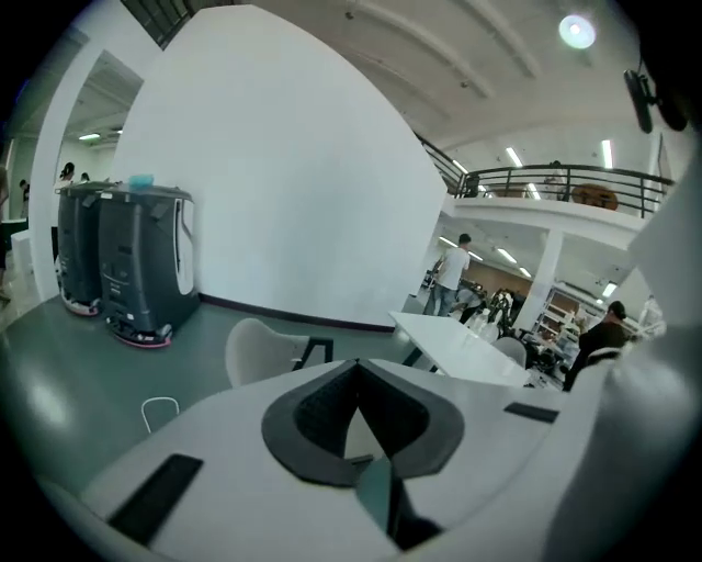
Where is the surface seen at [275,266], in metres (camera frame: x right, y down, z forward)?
(-0.756, -0.142, 1.542)

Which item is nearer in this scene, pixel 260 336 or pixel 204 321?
pixel 260 336

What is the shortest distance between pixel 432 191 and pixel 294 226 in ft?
5.153

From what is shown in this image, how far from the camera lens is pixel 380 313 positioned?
2.052 meters

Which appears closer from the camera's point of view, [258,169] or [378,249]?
[258,169]

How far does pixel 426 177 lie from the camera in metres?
1.596

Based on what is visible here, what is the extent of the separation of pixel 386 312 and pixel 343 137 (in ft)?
6.548

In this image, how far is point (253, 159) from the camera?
116.1cm

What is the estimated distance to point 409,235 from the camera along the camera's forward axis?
5.862 feet

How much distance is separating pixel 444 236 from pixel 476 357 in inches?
207.52

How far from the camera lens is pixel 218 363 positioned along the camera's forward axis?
37.01 inches

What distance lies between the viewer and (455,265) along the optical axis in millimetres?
2463

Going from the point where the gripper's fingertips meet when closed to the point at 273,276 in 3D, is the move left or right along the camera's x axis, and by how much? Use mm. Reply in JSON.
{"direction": "left", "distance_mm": 800}

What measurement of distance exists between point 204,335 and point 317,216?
1.465 meters

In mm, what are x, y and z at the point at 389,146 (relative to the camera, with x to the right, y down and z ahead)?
(378, -1365, 1396)

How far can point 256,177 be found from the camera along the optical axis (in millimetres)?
1222

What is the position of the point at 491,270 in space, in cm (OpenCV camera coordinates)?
(487.4, -35.3, 481.3)

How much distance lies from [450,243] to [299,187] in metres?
5.377

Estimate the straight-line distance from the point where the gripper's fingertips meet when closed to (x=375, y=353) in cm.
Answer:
179.6

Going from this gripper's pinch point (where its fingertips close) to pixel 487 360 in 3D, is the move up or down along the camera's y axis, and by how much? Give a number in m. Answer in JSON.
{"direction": "down", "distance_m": 0.364}

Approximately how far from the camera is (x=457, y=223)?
12.521ft

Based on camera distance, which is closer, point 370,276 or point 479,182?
point 370,276

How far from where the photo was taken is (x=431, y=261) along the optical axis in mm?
5256

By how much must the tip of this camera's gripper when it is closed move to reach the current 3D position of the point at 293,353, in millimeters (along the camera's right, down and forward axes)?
(-252, 249, 520)

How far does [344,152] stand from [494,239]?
449.9 centimetres

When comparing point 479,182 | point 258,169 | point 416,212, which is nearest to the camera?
point 258,169

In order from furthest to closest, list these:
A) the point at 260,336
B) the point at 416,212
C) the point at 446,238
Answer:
the point at 446,238 > the point at 416,212 > the point at 260,336
